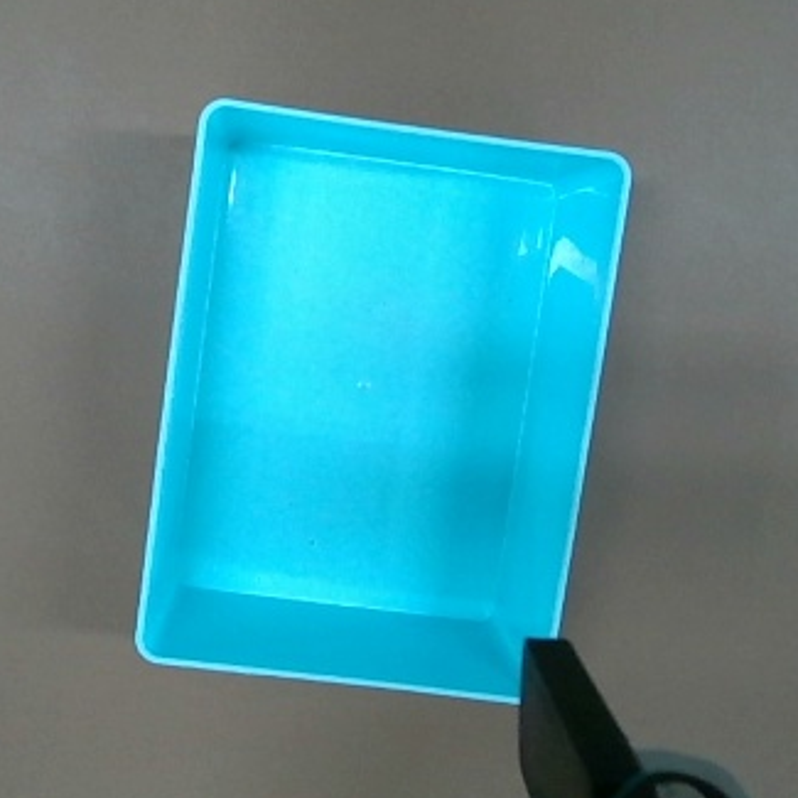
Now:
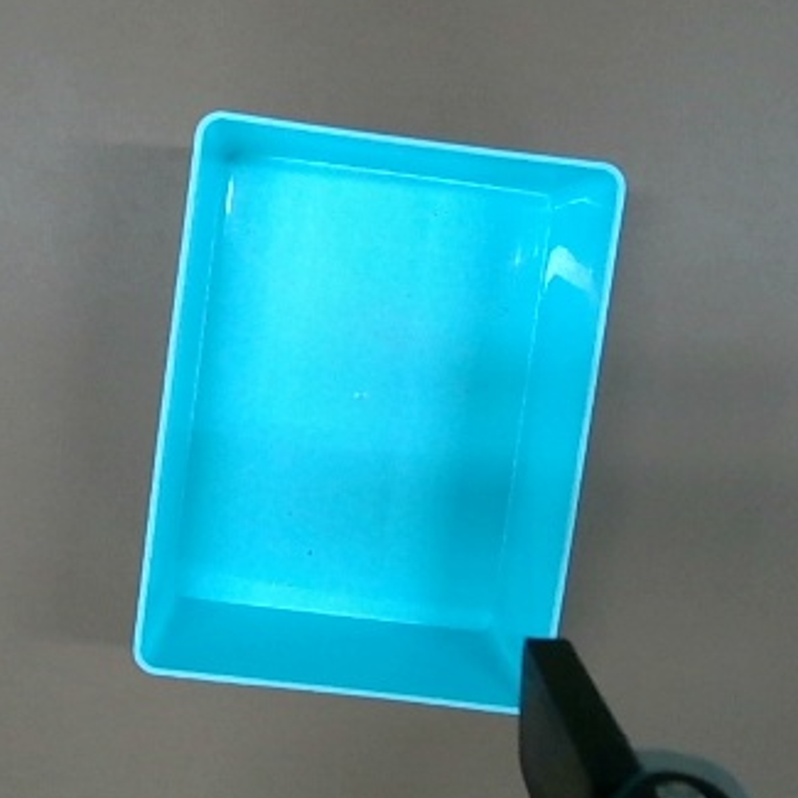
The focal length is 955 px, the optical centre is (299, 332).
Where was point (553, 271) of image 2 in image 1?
[557, 262]
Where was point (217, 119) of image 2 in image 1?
[221, 106]
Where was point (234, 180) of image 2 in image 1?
[238, 169]
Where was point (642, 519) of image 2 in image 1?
[644, 510]
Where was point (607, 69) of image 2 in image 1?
[613, 59]
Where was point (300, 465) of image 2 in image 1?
[303, 455]
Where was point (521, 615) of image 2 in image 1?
[523, 606]
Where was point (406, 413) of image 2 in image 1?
[409, 404]
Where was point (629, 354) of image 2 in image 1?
[633, 346]
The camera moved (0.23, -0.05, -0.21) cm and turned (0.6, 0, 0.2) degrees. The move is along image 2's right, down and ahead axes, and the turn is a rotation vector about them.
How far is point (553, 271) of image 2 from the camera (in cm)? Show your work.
In image 1: (557, 262)
Lens distortion: small
Corrected for the turn = (557, 262) rotated by (-0.6, 0, -0.2) degrees = (557, 271)
Disparity in x = 557 - 553 = 4 px, too small to triangulate
Depth by eye ~ 62.5 cm
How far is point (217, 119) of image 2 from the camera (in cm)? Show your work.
In image 1: (221, 106)
Lens distortion: small
Corrected for the turn = (221, 106) rotated by (-0.6, 0, -0.2) degrees = (220, 117)
Disparity in x = 220 - 217 = 3 px, too small to triangulate
Depth by eye ~ 52.5 cm
